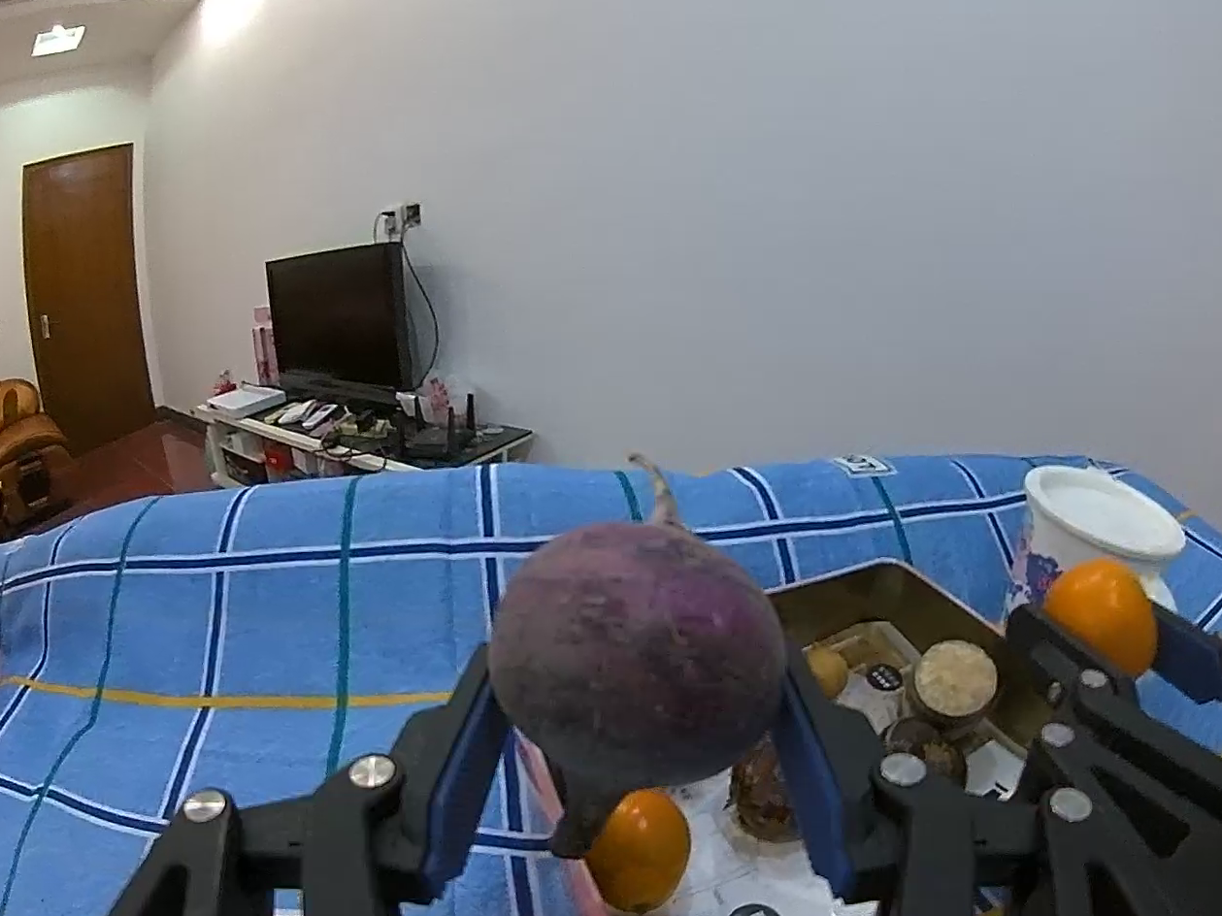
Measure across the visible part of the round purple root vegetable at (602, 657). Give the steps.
Physical size ≈ 4.5 cm
Edges: (522, 565), (706, 777)
Apparent size = √((706 - 522)² + (777 - 565)²) = 281 px
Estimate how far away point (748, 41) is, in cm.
95.7
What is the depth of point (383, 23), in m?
1.323
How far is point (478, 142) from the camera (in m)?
1.352
